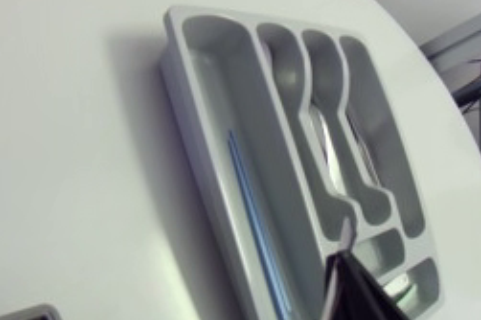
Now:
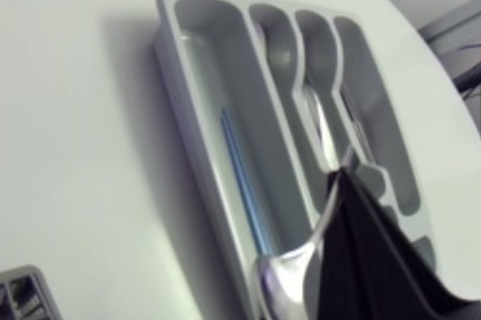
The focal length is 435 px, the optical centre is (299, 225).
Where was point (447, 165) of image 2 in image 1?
[449, 184]
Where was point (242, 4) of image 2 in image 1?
[249, 24]
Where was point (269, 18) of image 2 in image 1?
[276, 37]
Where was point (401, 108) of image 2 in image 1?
[404, 126]
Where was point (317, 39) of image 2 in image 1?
[323, 58]
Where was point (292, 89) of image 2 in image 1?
[298, 109]
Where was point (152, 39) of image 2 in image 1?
[159, 57]
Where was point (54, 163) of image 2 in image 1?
[60, 186]
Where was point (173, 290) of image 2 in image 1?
[179, 314]
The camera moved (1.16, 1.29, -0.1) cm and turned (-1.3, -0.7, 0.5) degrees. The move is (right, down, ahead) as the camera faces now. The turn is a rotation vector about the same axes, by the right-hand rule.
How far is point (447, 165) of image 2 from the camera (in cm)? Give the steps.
Match in image 1: (449, 184)
Lens distortion: too large to triangulate
Depth ≈ 68.3 cm
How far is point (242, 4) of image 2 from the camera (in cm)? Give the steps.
Match in image 1: (249, 24)
Lens distortion: too large to triangulate
Depth ≈ 37.5 cm
